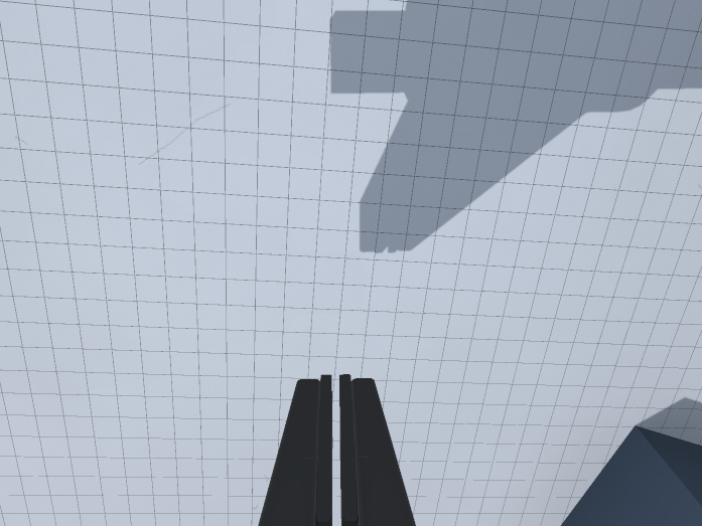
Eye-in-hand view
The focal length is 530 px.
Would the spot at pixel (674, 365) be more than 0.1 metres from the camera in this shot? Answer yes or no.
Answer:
Yes.
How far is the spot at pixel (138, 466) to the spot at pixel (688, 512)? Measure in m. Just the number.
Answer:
0.179
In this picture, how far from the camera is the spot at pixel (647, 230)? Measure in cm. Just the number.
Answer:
15.9
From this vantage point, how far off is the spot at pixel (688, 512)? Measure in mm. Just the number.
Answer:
162
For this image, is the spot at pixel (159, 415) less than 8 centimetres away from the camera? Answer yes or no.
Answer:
No.
